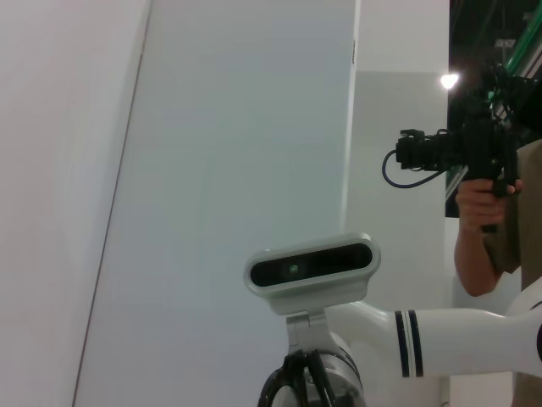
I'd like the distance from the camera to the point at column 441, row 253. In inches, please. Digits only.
69.3
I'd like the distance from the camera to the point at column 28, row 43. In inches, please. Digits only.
25.0
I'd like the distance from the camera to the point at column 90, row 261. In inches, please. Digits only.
31.3
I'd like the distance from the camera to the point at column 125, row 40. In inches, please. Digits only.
34.5
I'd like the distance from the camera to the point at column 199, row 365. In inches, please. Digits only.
29.9
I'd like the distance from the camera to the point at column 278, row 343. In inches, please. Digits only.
29.6
